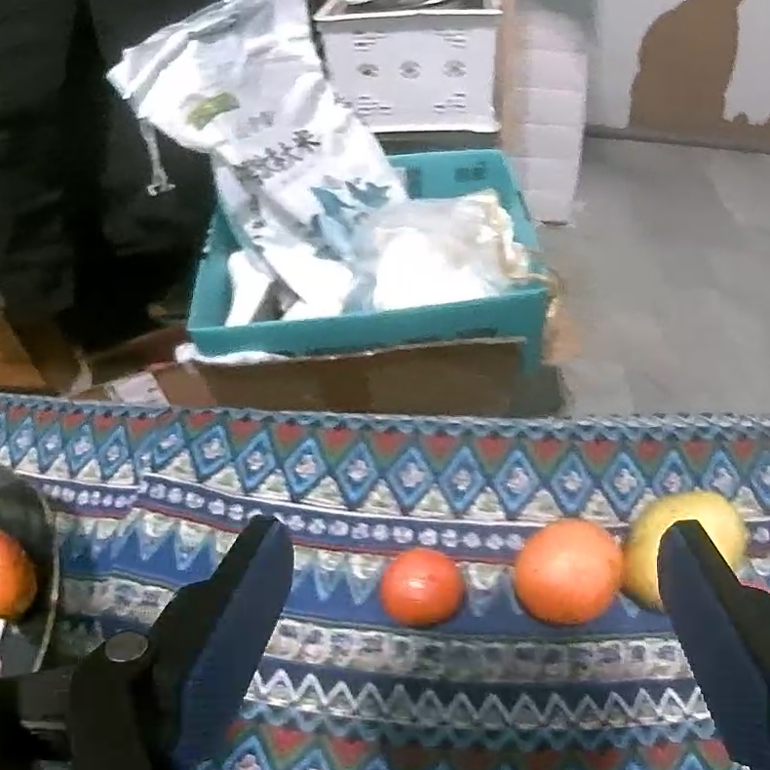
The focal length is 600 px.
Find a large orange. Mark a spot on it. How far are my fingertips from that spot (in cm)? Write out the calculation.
Where the fingertips would meet: pixel (478, 540), depth ≈ 12.9 cm
Large orange: pixel (572, 563), depth ≈ 31.9 cm
Forward = object depth - fingertip depth = 31.9 - 12.9 = 19.0 cm
Right of the fingertips ≈ 5.4 cm
Down from the fingertips ≈ 6.8 cm
Total distance = √(forward² + right² + down²) = √(19.0² + 5.4² + 6.8²) = 20.9 cm
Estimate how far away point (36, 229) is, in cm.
54.2
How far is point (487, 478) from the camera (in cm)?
39.9
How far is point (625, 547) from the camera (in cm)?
34.3
